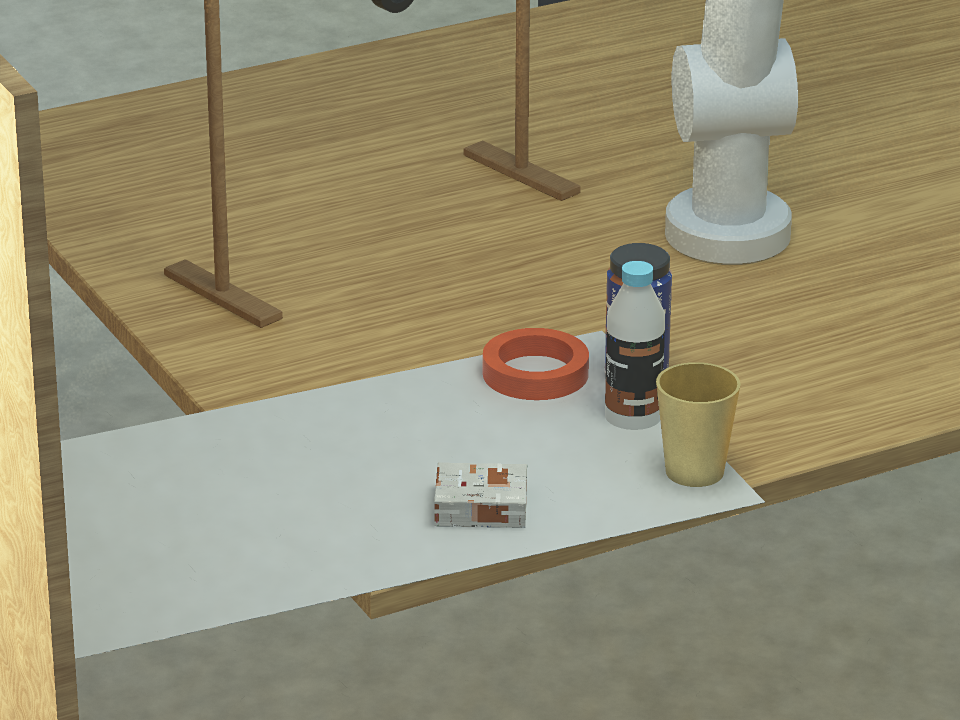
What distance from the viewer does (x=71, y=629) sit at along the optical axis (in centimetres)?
291.8

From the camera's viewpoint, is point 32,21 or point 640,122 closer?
point 640,122

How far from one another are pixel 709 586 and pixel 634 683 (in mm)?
257

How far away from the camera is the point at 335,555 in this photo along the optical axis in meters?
3.13

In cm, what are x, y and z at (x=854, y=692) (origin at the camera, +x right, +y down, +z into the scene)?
(48.5, 43.1, 438.7)

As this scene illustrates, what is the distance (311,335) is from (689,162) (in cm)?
58.4

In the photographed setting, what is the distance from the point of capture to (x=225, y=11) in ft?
20.75

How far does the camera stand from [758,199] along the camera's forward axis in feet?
11.96

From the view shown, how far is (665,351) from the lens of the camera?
339.0 centimetres

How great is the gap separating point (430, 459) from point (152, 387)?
6.083ft

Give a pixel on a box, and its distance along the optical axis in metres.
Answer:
(480,495), 3.169 metres

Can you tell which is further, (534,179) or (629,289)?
(534,179)

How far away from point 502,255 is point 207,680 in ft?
3.25

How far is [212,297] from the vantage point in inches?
140.07

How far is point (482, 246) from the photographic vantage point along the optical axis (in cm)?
367.7

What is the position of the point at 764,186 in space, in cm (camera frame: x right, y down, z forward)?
(30.6, -18.7, 364.6)

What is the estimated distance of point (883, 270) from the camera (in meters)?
3.63

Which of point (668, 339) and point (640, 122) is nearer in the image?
point (668, 339)
